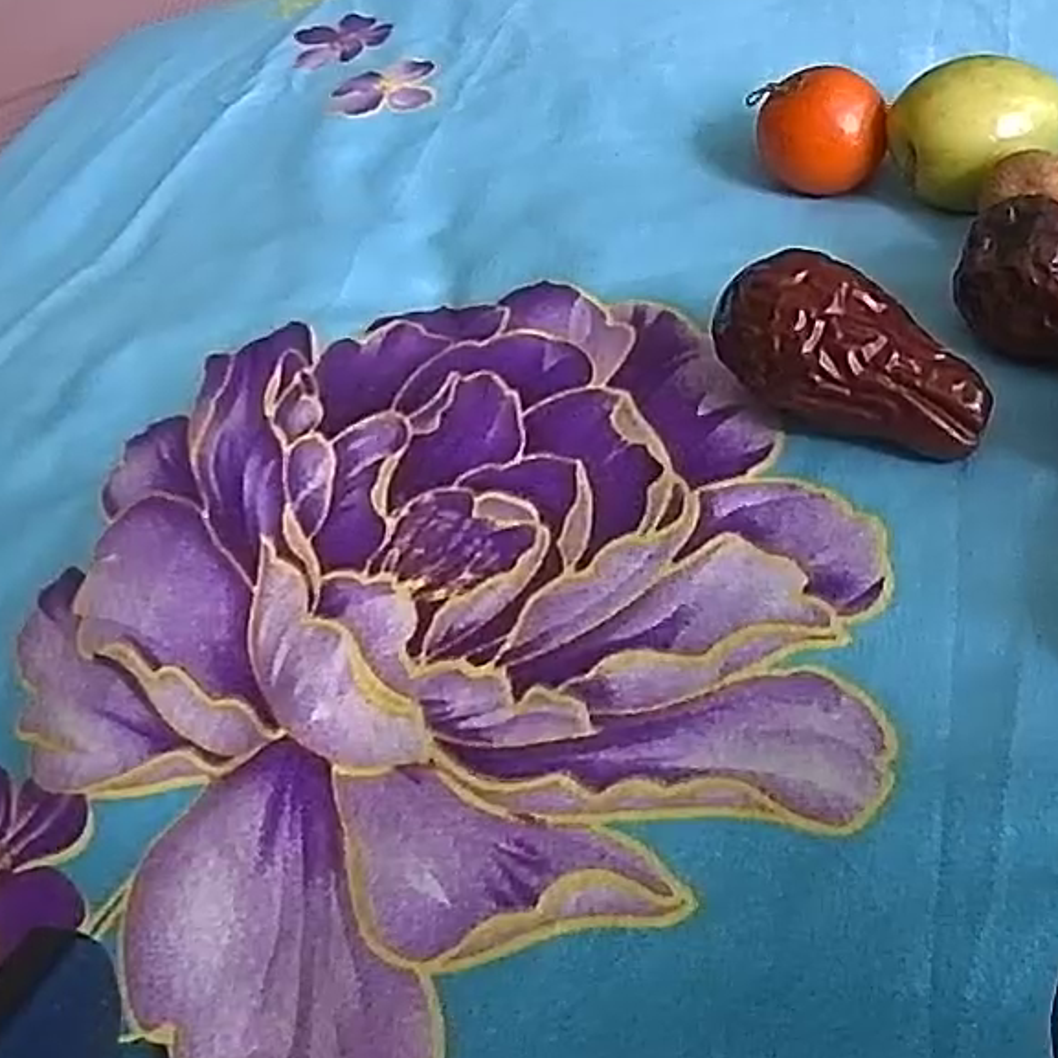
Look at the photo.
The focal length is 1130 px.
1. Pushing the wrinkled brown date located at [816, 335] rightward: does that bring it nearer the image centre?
No
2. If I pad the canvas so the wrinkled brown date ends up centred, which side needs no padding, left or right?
Left
